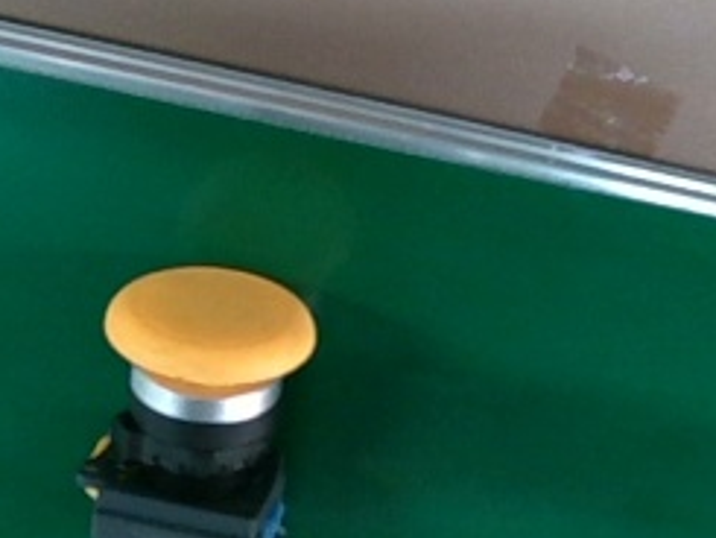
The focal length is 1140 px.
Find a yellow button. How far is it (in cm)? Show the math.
Position in the image: (208, 331)
Endpoints: (106, 331), (314, 331)
Apparent span = 314 - 106 = 208 px
Real span ≈ 3.9 cm
Depth = focal length · real span / apparent span = 1140 · 3.9 / 208 = 21.4 cm
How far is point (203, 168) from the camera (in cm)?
22.0
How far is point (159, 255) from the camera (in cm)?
22.6
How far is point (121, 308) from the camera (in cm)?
21.4
